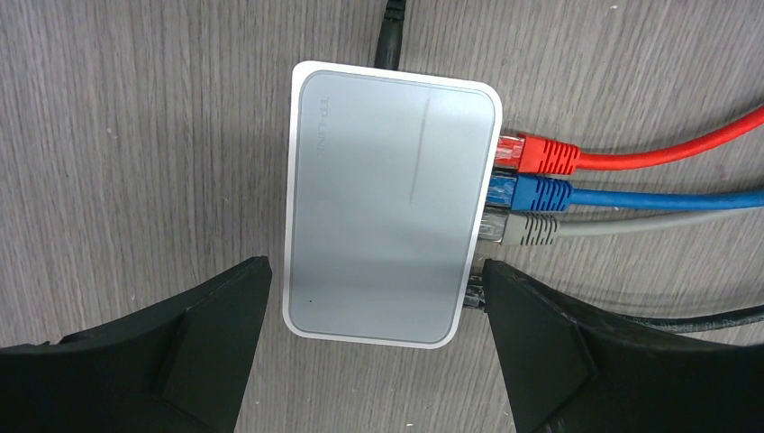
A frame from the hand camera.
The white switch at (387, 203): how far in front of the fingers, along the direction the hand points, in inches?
0.4 in.
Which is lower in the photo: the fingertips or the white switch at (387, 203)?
The fingertips.
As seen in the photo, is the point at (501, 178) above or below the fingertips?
Above.
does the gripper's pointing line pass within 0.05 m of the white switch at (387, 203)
Yes.
